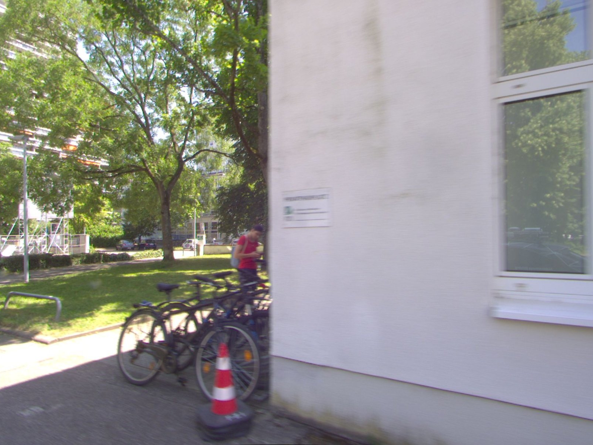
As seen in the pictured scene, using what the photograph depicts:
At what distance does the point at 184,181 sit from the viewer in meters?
24.1

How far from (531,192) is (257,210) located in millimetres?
15796

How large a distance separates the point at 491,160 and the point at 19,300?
9.08 m

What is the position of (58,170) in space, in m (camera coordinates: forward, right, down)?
(16.48, -11.16, -2.34)

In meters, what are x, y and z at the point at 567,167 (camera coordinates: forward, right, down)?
(2.83, 2.02, -0.39)

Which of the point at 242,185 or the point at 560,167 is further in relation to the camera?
the point at 242,185

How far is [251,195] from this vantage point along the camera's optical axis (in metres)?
21.3

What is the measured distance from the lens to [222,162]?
78.2ft

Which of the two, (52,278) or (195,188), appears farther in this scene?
(195,188)

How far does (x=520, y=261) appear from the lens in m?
2.92

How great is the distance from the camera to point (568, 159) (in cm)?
282

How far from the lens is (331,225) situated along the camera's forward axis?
2743 millimetres

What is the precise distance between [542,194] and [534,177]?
14 cm

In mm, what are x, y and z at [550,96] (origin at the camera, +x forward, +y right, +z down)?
(2475, 1643, -785)

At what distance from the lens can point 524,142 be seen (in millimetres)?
2955

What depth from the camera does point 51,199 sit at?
50.1 ft

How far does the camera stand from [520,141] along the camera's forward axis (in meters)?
2.95

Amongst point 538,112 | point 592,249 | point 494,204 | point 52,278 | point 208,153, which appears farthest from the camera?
point 208,153

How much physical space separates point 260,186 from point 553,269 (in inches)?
716

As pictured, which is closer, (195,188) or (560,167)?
(560,167)

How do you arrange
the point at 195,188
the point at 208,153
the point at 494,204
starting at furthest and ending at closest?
the point at 195,188
the point at 208,153
the point at 494,204

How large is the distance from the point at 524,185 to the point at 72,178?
1751 cm

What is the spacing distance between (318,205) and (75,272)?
1544cm
